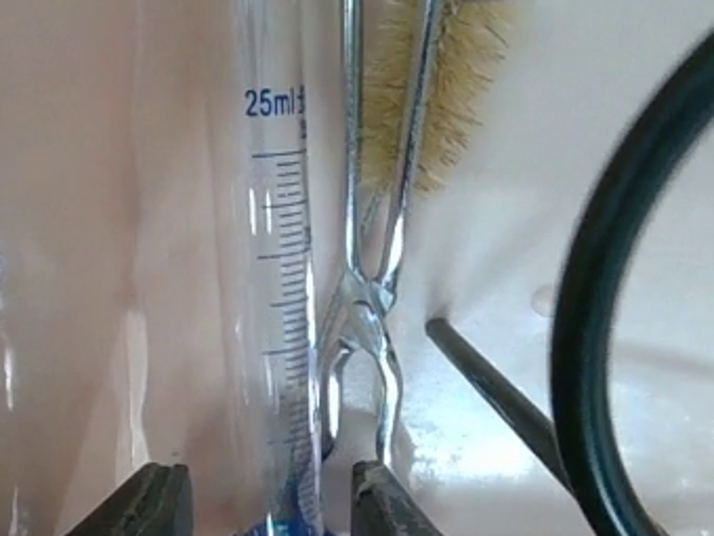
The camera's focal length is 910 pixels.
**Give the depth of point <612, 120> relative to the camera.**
Around 20.1 cm

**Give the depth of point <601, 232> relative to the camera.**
Around 8.2 cm

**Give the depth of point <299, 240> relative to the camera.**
Around 18.5 cm

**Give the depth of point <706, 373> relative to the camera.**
Around 22.1 cm

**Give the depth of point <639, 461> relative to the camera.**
Around 22.9 cm

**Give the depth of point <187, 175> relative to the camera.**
Around 18.8 cm

